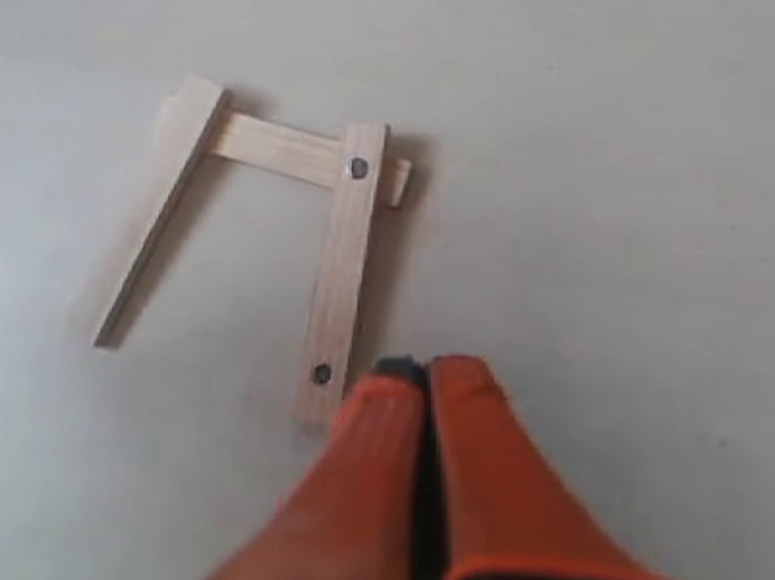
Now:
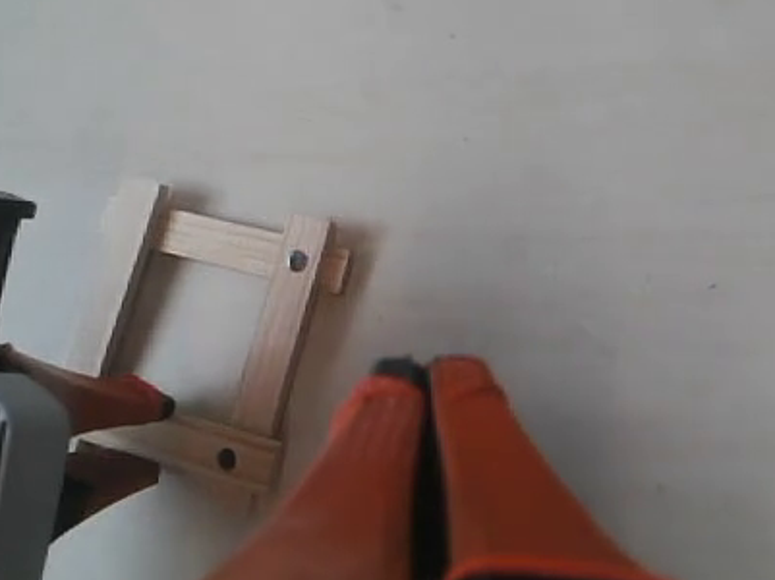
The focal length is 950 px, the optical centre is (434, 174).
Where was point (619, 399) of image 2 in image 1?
[685, 347]
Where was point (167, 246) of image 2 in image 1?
[221, 149]
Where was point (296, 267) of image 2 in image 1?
[357, 175]
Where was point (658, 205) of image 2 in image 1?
[745, 152]
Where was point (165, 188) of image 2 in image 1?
[227, 92]
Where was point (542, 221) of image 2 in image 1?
[619, 157]
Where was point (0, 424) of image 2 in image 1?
moved
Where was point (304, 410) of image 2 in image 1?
[352, 327]
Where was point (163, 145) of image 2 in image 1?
[226, 43]
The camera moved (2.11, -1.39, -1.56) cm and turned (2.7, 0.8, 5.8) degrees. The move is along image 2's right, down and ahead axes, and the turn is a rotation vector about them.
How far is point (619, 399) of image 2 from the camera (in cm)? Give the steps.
Same point in image 1: (685, 347)
Lens distortion: small
With the camera's turn undone = (685, 347) rotated by (-2.7, -0.8, -5.8) degrees = (692, 367)
Disparity in x = 692 - 619 = 73 px
Pixels from centre = 692 - 434 = 258 px
Depth = (focal length * move right - pixels from centre * move ahead) / disparity = (950 * 2.11 - 258 * (-1.56)) / 73 = (2004.5 - (-402.48)) / 73 = 2406.98 / 73 = 33.0 cm
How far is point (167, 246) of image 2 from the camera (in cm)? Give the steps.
Same point in image 1: (221, 149)
Lens distortion: small
With the camera's turn undone = (221, 149) rotated by (-2.7, -0.8, -5.8) degrees = (208, 216)
Disparity in x = 208 - 167 = 41 px
Pixels from centre = 208 - 434 = -226 px
Depth = (focal length * move right - pixels from centre * move ahead) / disparity = (950 * 2.11 - (-226) * (-1.56)) / 41 = (2004.5 - 352.56) / 41 = 1651.94 / 41 = 40.3 cm
